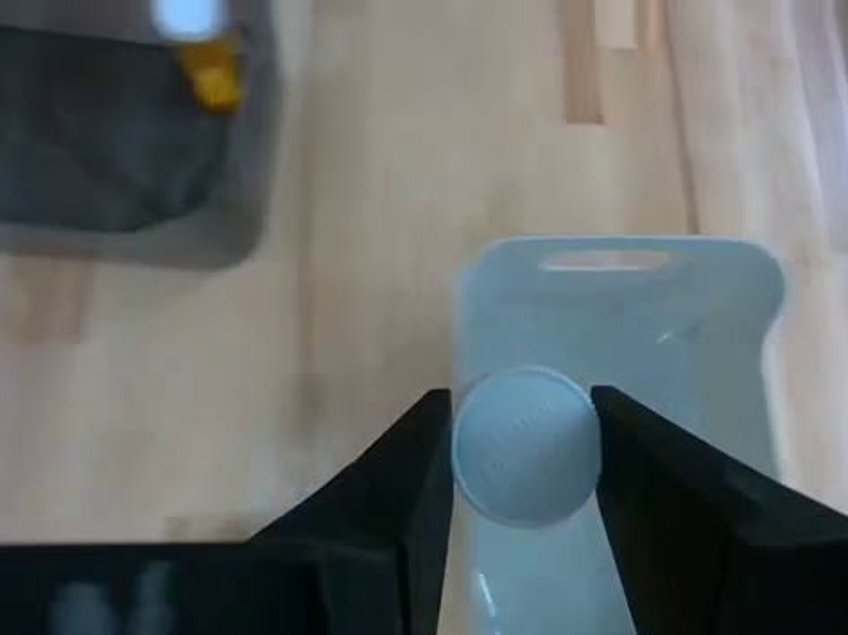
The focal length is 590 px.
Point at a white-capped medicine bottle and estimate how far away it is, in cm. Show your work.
Pixel: (524, 447)
Endpoints: (526, 368), (526, 528)
Size in pixels = 528 - 368 = 160 px
Real size ~ 2.5 cm
Depth = focal length * real size / size in pixels = 590 * 2.5 / 160 = 9.2 cm
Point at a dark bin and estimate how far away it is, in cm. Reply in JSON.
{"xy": [15, 133], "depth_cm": 28.5}
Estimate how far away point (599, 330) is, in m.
0.296
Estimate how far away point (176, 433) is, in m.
0.264
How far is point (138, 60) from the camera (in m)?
0.300
